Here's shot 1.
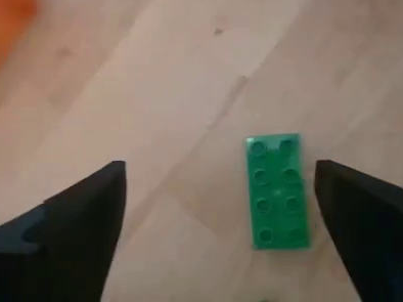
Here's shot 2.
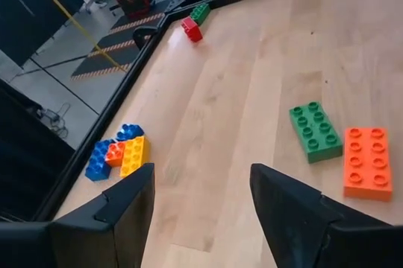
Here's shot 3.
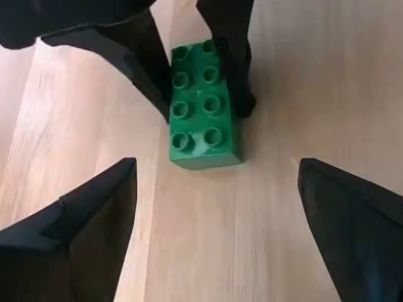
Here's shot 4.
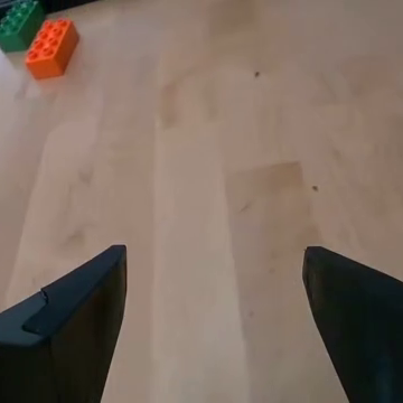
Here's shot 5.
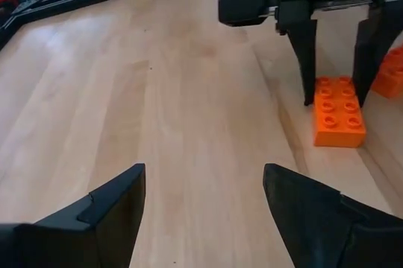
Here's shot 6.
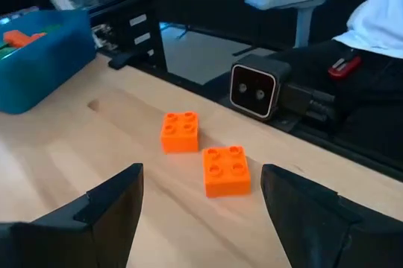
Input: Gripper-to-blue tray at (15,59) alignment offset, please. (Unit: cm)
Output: Left: 19.7 cm and up: 4.5 cm.
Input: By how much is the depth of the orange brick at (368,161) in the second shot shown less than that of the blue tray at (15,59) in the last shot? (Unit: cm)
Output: 6.5 cm.
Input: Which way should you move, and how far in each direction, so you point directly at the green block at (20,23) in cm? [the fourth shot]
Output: Left: 18.7 cm and up: 10.7 cm.
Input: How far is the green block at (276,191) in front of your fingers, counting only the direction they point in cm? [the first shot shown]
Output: 6.5 cm.
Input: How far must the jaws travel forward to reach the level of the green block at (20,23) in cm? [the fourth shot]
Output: 33.2 cm.
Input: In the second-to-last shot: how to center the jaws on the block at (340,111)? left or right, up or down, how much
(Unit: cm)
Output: Right: 11.8 cm and up: 0.8 cm.
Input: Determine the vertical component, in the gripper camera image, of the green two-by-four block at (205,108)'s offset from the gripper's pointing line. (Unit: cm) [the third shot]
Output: Up: 0.6 cm.
